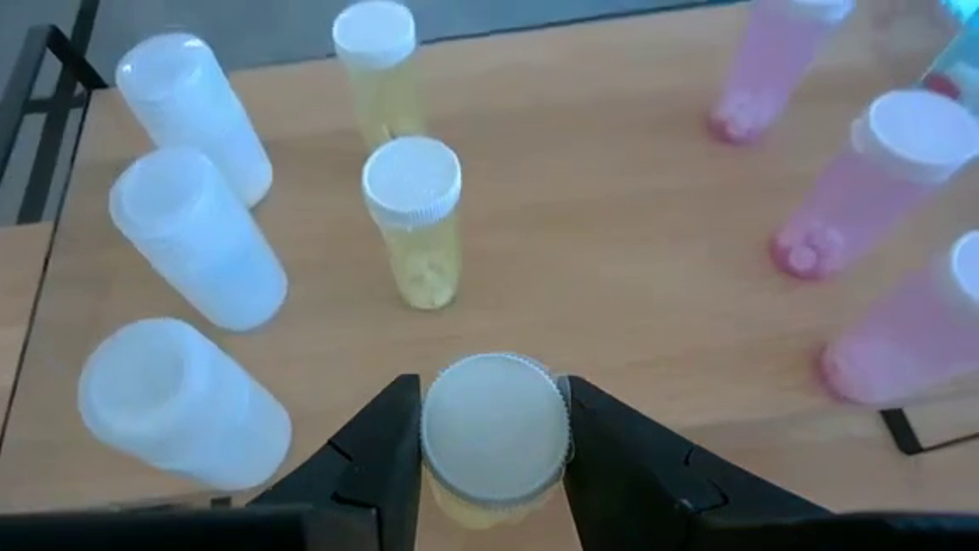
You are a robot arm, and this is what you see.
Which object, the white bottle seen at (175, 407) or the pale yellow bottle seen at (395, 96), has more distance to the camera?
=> The pale yellow bottle
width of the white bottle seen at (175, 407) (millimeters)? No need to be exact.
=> 33 mm
